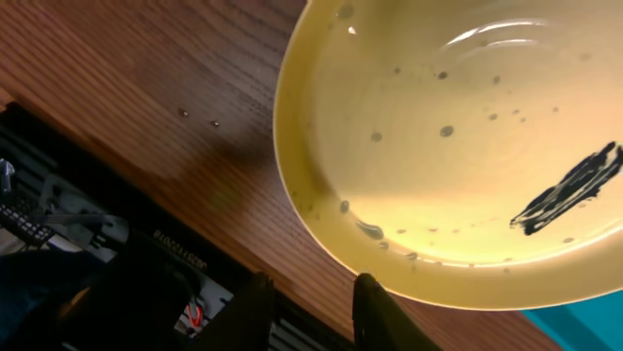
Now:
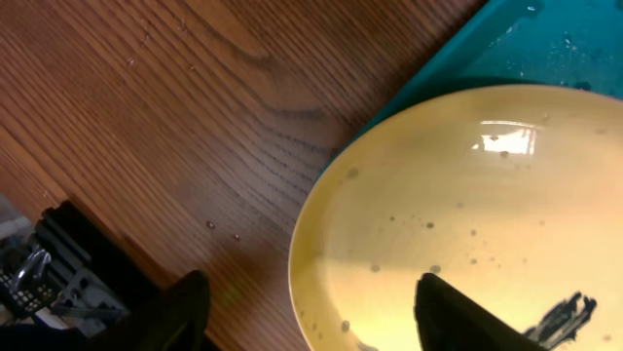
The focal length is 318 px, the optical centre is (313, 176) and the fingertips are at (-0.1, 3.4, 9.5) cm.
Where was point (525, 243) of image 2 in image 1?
[560, 87]
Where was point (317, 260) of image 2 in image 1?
[307, 133]
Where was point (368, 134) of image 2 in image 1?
out of view
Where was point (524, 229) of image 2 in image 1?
[561, 68]
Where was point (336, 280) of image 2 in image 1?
[331, 154]
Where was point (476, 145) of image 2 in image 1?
out of view
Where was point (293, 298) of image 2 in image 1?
[284, 181]
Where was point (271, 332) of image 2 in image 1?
[267, 225]
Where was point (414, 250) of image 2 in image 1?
[423, 109]
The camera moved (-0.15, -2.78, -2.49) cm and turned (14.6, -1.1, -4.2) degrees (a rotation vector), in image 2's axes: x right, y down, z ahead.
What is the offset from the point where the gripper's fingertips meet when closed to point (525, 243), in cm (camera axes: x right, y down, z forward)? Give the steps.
In image 1: (560, 87)
Lens distortion: small
Corrected for the turn = (560, 87) rotated by (-14.6, 1.1, 4.2) degrees = (565, 188)
Disparity in y = 188 - 243 = -55 px
Pixels from centre = 188 - 176 = 12 px
Depth = (focal length * move down - pixels from centre * move ahead) / disparity = (318 * (-2.78) - 12 * (-2.49)) / (-55) = (-884.04 - (-29.88)) / (-55) = -854.16 / (-55) = 15.5 cm
Right of the camera: about 10.5 cm
Down from the camera: about 3.3 cm
From the fingertips = (right, down, depth) - fingertips = (10.5, 3.3, 15.5) - (-0.1, 3.4, 9.5) = (10.6, -0.1, 6.0) cm
Would closing now pinch that exact spot? no
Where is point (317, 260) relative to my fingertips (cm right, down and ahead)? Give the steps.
In image 1: (307, 133)
Lens distortion: small
Corrected for the turn = (307, 133) rotated by (-14.6, 1.1, 4.2) degrees = (313, 214)
Disparity in y = 214 - 260 = -46 px
Pixels from centre = 214 - 176 = 38 px
Depth = (focal length * move down - pixels from centre * move ahead) / disparity = (318 * (-2.78) - 38 * (-2.49)) / (-46) = (-884.04 - (-94.62)) / (-46) = -789.42 / (-46) = 17.2 cm
Right of the camera = (x - centre x) * depth / focal length = (317 - 313) * 17.2 / 318 = 0.2 cm
Down from the camera = (y - centre y) * depth / focal length = (260 - 176) * 17.2 / 318 = 4.5 cm
From the fingertips = (right, down, depth) - fingertips = (0.2, 4.5, 17.2) - (-0.1, 3.4, 9.5) = (0.3, 1.1, 7.7) cm
Would closing now pinch that exact spot? no
